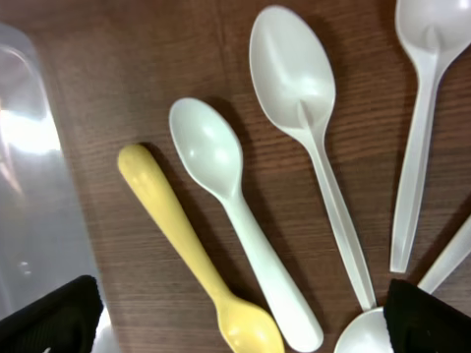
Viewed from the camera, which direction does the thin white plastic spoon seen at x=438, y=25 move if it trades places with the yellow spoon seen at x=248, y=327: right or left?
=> Left.
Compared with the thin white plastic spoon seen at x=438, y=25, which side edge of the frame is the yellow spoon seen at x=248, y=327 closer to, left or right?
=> Left.
